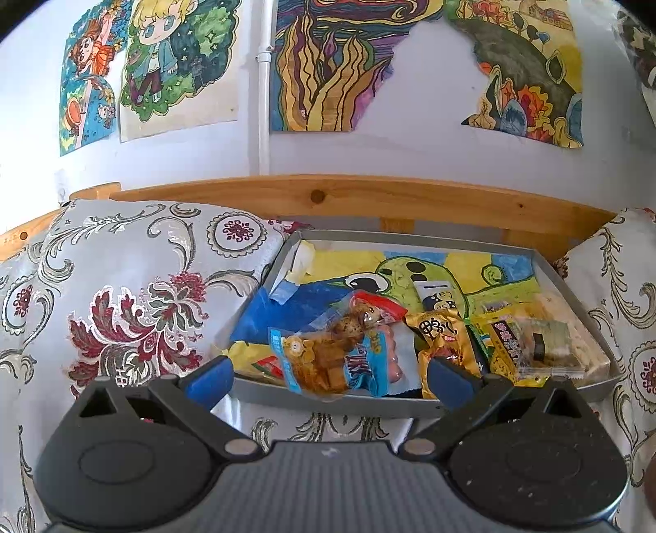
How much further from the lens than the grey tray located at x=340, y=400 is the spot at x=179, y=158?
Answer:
245 mm
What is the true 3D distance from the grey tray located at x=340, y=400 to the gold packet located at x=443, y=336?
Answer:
108 mm
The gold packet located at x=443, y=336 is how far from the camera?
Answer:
249 mm
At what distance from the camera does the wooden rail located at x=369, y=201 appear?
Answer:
388 mm
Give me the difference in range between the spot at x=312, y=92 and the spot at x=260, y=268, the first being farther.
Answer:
72 mm
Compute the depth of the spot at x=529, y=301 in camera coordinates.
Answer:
324 mm
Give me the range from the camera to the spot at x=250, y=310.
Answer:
267 mm
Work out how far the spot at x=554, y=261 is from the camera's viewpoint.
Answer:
379 mm
